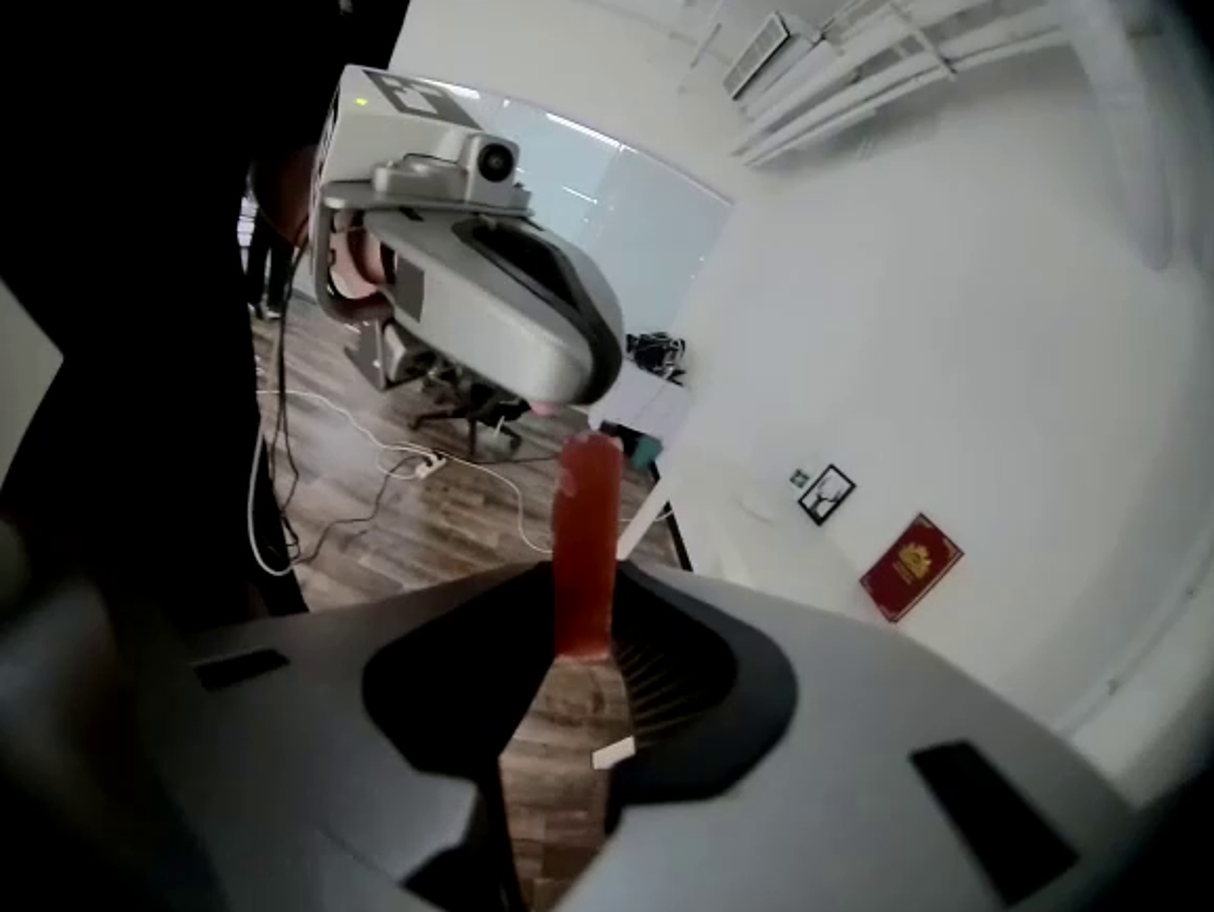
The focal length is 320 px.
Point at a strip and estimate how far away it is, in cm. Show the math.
Pixel: (589, 541)
Edges: (553, 544), (616, 548)
Span in pixels = √((616 - 553)² + (548 - 544)²) = 63 px
Actual span ≈ 2.0 cm
Distance = focal length × actual span / span in pixels = 320 × 2.0 / 63 = 10.2 cm
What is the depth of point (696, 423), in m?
2.140
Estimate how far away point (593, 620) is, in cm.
9.3
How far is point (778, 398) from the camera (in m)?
1.452
